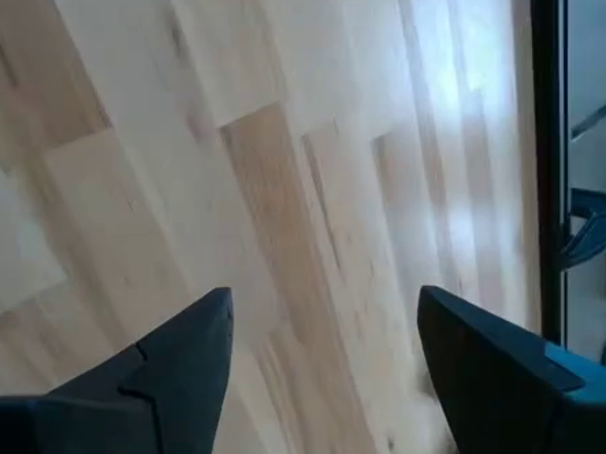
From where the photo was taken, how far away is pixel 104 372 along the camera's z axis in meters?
0.06

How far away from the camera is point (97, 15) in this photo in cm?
17.3

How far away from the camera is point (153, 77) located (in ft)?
0.63

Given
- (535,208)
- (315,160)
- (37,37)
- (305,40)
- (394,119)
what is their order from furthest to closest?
(535,208)
(394,119)
(315,160)
(305,40)
(37,37)

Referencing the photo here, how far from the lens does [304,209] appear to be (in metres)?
0.26

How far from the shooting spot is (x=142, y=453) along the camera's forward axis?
56 millimetres

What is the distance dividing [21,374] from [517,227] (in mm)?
408

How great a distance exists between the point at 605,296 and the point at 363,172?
385.7 centimetres

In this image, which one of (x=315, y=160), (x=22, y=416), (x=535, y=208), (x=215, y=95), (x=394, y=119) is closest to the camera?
(x=22, y=416)

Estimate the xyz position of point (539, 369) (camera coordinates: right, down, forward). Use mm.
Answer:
(35, 21, 66)

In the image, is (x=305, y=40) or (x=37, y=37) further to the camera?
(x=305, y=40)

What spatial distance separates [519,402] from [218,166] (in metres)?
0.18

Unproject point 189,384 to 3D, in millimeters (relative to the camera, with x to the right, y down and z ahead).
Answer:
(-19, 26, 73)

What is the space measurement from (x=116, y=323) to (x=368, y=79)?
0.640 feet

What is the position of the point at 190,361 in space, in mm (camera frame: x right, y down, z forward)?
(-19, 22, 73)

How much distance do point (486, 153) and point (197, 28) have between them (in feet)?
0.84

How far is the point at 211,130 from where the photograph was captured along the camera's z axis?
0.704ft

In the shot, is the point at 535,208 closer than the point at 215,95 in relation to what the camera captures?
No

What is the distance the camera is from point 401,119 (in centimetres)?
29.4

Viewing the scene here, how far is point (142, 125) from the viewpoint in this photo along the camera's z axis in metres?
0.19

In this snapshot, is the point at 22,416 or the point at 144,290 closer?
the point at 22,416

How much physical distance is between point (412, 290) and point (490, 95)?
16.3 centimetres

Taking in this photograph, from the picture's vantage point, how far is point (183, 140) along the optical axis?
0.680 feet
